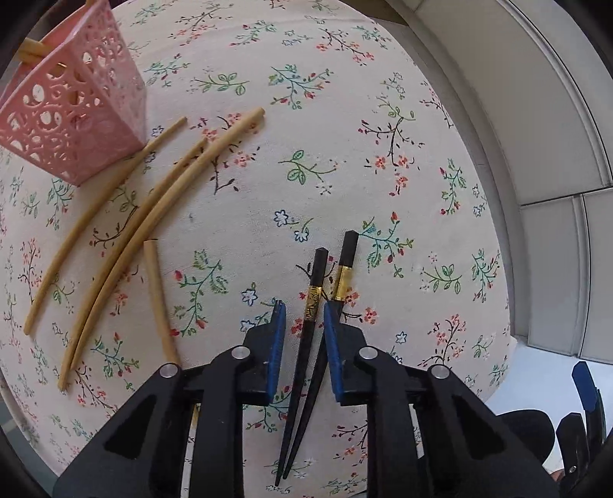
what is distance of the black chopsticks near (312, 307) to the camera
A rough figure will do. Spell it out. one hundred thirty-four millimetres
Judging from the image, how far is the spot at pixel (369, 128) from the black chopsticks near (312, 307)? A rough figure will do. Spell it out. one hundred twenty-nine millimetres
What's the distance to the spot at pixel (449, 128) from the camera position? A rough figure will do. Spell it out. one hundred sixty-seven millimetres
I need to know: is the spot at pixel (369, 128) over 96 millimetres from the camera? yes
hey which is further back, the spot at pixel (459, 235) or the spot at pixel (497, 213) the spot at pixel (497, 213)
In the actual world, the spot at pixel (449, 128) is how far from the spot at pixel (459, 235)? A rough figure will do. Spell it out. one hundred one millimetres
Judging from the image, how far is the spot at pixel (497, 213) from the spot at pixel (300, 125)? A rough figure will do. Spell it out. six hundred eighty-eight millimetres
